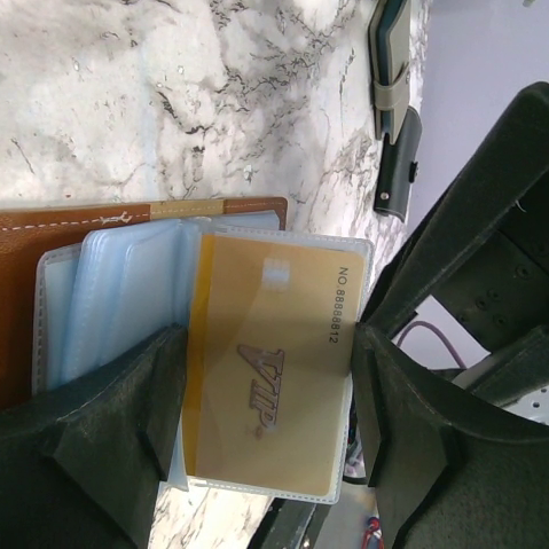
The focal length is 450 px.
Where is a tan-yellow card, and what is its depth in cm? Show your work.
Position in the image: (276, 305)
Edge pixels: (253, 485), (284, 244)
Apparent size = √((284 − 253)² + (485 − 244)²) = 243 px
Actual size ≈ 8.2 cm
Distance = focal length × actual size / apparent size = 450 × 8.2 / 243 = 15.2 cm
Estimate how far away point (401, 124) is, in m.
0.43
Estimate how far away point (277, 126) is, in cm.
20.9
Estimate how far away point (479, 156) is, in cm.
13.8
